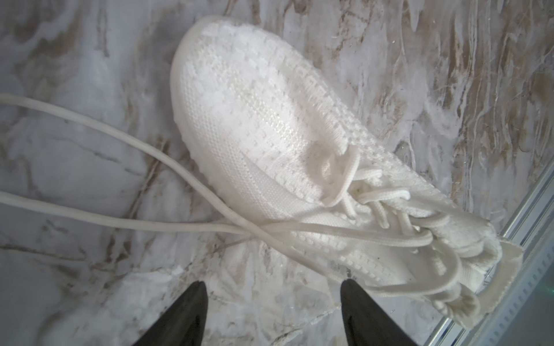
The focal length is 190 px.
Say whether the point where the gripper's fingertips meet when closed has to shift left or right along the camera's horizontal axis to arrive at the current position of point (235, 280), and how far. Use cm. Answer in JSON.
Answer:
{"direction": "left", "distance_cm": 2.7}

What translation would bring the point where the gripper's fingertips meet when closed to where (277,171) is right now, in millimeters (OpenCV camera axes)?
(2, -55, 0)

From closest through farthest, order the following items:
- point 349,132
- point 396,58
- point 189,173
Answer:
point 349,132
point 189,173
point 396,58

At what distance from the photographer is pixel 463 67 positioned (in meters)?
0.166

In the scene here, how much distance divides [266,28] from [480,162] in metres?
0.236

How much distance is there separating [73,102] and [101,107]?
0.012 meters

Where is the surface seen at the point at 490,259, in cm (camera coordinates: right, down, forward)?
(12.2, 4.1, 10.8)

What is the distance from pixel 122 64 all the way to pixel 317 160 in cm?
11.1

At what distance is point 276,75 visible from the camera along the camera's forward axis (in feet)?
0.297

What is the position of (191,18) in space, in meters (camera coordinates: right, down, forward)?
(-0.044, -0.082, 0.105)

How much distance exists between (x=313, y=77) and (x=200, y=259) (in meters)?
0.123

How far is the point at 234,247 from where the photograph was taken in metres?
0.135

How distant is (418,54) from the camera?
151 mm

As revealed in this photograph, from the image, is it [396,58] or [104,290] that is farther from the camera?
[396,58]

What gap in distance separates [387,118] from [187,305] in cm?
17.2

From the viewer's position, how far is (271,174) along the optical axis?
9.5cm

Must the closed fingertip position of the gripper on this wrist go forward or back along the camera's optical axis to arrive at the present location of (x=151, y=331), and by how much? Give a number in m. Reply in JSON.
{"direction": "back", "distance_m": 0.029}

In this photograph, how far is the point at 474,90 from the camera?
0.573 feet

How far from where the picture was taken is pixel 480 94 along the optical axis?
17.7cm

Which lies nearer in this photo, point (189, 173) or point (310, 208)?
point (310, 208)

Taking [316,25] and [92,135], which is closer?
[92,135]

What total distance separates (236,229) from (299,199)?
57 millimetres

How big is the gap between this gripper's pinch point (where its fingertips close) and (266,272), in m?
0.053

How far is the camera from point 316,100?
93 millimetres

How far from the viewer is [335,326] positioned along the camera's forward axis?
177 millimetres

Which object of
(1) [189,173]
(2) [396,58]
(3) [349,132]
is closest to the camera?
(3) [349,132]

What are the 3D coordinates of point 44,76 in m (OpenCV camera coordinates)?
(-0.109, -0.047, 0.093)
